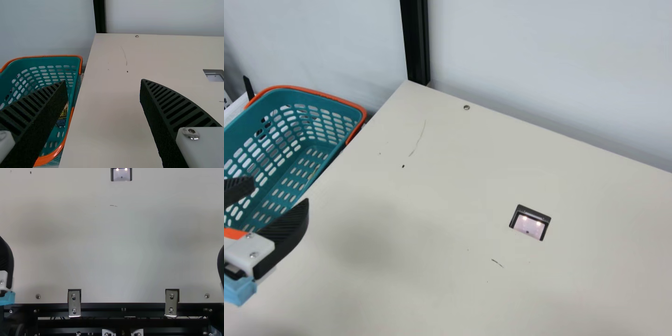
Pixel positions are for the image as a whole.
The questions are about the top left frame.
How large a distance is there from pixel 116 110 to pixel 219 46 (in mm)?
460

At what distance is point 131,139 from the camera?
0.279 m

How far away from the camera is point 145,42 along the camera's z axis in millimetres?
508

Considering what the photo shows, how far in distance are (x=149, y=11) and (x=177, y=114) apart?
0.541 m

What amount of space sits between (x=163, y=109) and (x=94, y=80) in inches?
11.99

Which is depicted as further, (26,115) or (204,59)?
(204,59)

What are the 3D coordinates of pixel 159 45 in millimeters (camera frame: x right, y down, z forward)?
(172, -135, 498)

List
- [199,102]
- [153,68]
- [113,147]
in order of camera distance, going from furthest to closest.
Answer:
[153,68]
[199,102]
[113,147]

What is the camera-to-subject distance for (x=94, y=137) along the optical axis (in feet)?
0.924

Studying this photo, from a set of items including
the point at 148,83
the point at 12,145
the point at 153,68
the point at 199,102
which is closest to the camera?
the point at 12,145

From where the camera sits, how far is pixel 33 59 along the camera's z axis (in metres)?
0.534

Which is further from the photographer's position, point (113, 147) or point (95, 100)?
point (95, 100)

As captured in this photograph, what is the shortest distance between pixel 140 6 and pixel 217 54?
0.324 m

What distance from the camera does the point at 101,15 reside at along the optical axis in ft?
1.669

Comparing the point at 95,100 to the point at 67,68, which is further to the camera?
the point at 67,68

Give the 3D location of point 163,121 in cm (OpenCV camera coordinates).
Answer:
(3.1, 2.5, 8.3)

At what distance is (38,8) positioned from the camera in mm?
543

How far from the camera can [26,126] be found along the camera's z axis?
7.7 cm

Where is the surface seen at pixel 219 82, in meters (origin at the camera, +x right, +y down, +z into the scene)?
(0.305, 0.003, 0.381)

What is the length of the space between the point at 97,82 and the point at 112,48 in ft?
0.544

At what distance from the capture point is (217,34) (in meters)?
0.582

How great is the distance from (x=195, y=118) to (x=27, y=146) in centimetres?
10.0

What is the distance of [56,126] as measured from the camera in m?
0.524
